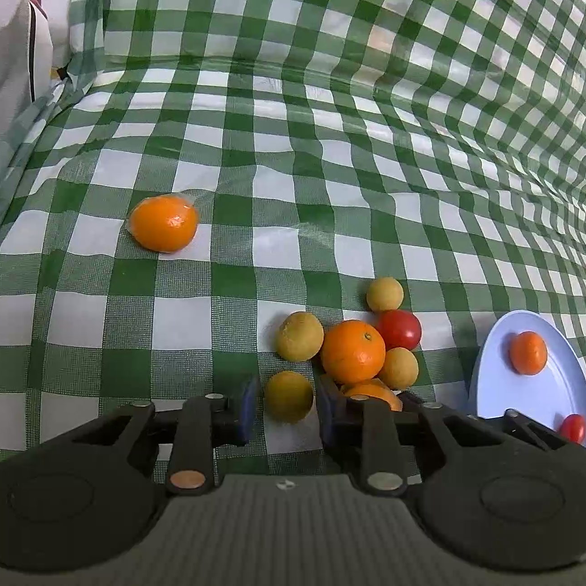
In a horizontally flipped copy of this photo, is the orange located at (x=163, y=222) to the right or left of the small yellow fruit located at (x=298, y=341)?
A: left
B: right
B
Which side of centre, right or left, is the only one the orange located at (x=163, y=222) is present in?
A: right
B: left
B
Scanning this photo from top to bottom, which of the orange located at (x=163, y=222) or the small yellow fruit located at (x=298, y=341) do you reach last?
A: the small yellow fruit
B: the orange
A
